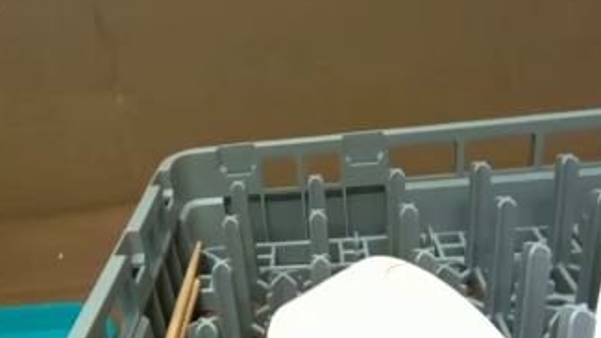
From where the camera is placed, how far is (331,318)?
0.234 metres

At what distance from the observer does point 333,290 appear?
250 millimetres

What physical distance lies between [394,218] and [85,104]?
32.1 centimetres

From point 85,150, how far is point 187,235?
8.47 inches

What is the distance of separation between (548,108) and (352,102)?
17.9cm

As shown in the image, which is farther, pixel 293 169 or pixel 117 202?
pixel 117 202

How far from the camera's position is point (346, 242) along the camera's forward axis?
46.9 cm

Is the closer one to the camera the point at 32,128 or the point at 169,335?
the point at 169,335

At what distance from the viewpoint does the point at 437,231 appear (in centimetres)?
46.5

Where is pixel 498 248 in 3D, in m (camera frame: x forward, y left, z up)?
(0.383, -0.116, -0.049)

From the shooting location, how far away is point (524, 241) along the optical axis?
1.485 ft

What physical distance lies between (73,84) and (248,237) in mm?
262

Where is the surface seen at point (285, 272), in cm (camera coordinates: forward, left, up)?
(41.0, 1.1, -7.1)

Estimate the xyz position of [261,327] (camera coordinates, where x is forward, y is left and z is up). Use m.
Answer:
(0.386, 0.026, -0.103)

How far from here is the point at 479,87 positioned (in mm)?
597

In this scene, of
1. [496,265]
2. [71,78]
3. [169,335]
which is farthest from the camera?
[71,78]

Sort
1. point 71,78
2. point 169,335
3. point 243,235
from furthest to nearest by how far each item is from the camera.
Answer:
point 71,78 > point 243,235 > point 169,335

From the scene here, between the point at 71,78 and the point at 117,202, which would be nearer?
the point at 71,78

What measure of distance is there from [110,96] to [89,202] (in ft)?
0.397

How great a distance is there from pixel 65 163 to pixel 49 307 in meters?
0.221

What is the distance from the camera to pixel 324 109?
0.596 meters

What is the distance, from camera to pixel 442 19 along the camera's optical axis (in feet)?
1.873

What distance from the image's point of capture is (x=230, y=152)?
45.6 cm
